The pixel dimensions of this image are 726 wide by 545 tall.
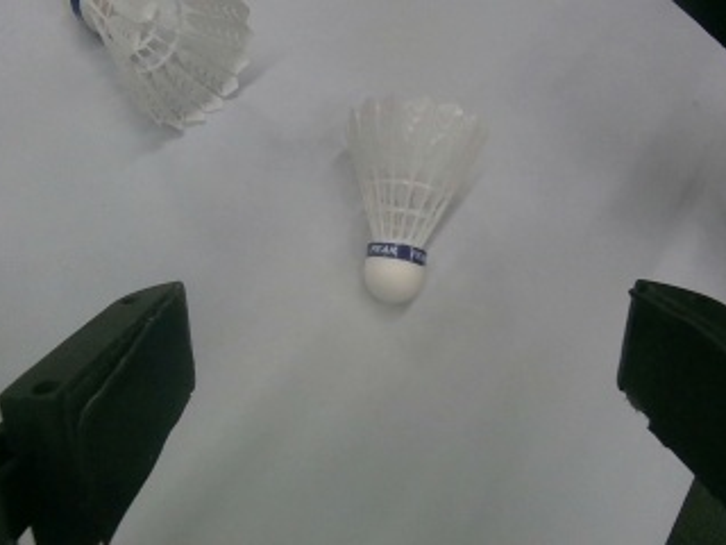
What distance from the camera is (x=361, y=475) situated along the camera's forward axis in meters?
0.192

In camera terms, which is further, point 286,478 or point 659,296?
point 286,478

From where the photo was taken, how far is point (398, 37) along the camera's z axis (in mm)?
286

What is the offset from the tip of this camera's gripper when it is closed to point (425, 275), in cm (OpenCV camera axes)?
(2.1, -0.6, 12.0)

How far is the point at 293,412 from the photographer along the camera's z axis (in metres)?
0.192

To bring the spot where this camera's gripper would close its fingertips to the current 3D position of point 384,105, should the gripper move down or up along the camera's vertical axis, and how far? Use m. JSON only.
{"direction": "up", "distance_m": 0.074}

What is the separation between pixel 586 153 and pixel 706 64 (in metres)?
0.166

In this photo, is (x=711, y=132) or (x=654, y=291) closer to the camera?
(x=654, y=291)

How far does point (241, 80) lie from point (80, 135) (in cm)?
7.8

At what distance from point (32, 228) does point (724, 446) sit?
0.713ft

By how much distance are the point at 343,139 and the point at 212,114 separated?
64mm

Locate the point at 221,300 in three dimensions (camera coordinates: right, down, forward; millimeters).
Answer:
(-58, 11, 199)

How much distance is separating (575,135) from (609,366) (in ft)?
0.467

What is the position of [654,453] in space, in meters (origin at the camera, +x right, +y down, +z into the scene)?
(0.140, 0.087, 0.237)

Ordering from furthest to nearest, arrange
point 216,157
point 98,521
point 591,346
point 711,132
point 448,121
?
point 711,132, point 591,346, point 216,157, point 448,121, point 98,521

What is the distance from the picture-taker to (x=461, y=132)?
20.0cm

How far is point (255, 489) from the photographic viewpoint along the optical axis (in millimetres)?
178

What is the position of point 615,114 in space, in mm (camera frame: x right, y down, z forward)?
(165, -103, 321)

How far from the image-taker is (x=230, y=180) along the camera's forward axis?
220 millimetres

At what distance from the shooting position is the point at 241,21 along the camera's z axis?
0.697 ft

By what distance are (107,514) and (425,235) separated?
6.48 inches

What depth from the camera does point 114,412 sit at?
2.56 inches

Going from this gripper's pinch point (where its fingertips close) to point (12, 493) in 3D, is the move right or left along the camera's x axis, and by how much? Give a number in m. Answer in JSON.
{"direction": "left", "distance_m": 0.049}

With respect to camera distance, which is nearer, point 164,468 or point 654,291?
point 654,291

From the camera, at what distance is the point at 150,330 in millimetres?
72

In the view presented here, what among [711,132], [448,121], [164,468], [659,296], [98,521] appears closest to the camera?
[98,521]

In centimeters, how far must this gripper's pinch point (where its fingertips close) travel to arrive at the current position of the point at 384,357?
10.3
